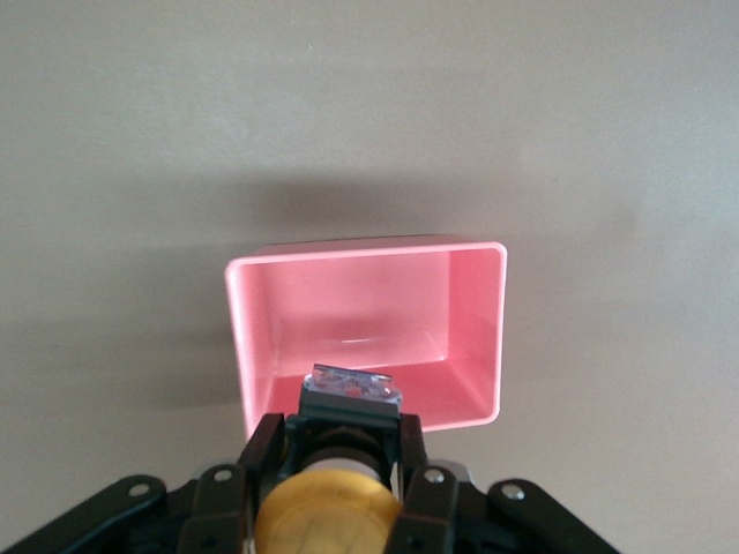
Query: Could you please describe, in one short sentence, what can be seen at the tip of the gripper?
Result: A clear, shiny piece can be seen at the tip of the gripper.
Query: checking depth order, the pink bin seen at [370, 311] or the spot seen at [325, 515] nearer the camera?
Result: The closer one is the spot seen at [325, 515].
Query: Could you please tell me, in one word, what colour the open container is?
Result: Pink
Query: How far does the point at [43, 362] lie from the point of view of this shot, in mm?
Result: Somewhere near 282 mm.
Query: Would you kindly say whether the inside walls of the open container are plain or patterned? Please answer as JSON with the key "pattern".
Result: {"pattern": "plain"}
